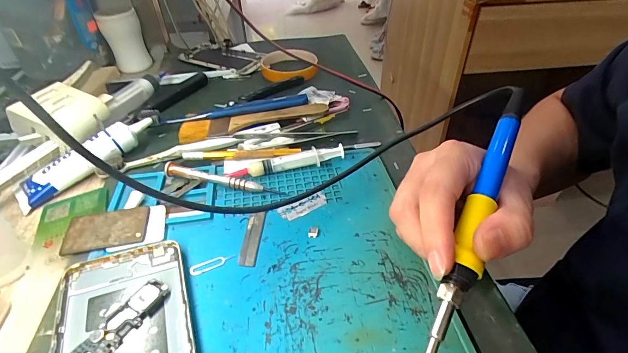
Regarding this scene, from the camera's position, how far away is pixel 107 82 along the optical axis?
49.2 cm

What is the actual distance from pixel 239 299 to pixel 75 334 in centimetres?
9.8

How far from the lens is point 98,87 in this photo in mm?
475

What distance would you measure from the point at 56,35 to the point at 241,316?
452 mm

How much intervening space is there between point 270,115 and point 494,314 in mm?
285

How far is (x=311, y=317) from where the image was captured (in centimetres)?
22.0

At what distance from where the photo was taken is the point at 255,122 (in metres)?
0.38

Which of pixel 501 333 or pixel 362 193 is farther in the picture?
pixel 362 193

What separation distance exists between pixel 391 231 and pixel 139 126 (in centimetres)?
27.4

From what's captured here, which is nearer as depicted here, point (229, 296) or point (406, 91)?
point (229, 296)

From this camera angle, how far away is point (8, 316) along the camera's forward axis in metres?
0.23

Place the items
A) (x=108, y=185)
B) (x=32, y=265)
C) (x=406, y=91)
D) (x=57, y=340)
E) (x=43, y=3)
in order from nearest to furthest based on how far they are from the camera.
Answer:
(x=57, y=340)
(x=32, y=265)
(x=108, y=185)
(x=43, y=3)
(x=406, y=91)

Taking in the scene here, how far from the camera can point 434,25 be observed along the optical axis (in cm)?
84.5

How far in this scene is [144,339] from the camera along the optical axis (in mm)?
210

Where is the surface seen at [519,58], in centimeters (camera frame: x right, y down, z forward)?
(45.3, -26.2, 76.0)

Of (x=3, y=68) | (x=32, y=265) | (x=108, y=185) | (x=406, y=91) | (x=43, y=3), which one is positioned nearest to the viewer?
(x=32, y=265)

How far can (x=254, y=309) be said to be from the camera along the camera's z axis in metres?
0.23

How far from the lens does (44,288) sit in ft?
0.80

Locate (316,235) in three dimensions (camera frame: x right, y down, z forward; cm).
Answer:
(0.2, 4.6, 26.8)

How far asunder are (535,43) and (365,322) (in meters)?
0.79

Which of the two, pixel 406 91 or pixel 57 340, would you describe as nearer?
pixel 57 340

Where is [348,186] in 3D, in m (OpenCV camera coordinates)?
(0.031, 0.009, 0.309)

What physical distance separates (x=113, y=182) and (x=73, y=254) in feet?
0.32
